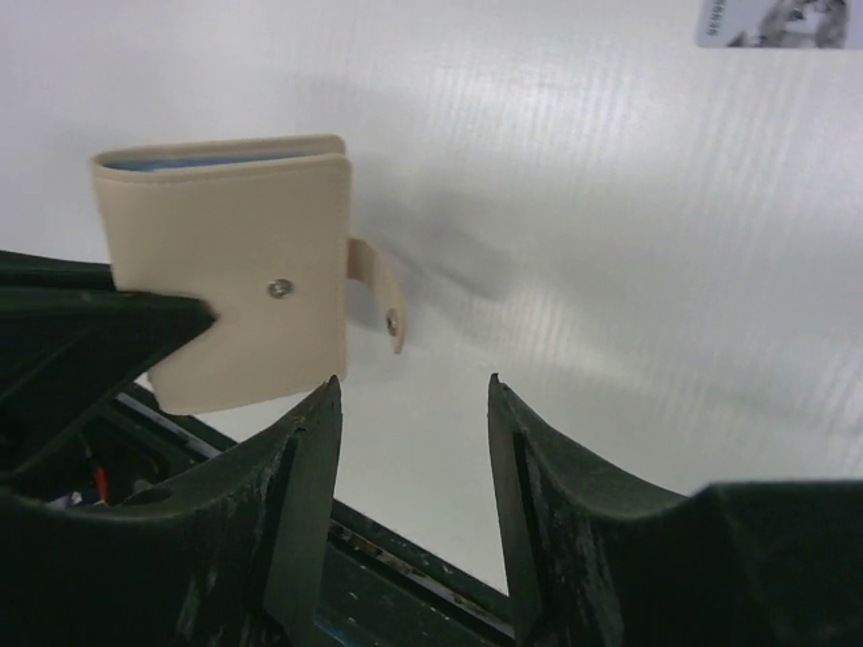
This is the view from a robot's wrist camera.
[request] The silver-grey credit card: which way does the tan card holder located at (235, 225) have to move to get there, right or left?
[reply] right
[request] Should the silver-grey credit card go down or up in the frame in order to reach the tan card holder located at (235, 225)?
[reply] down
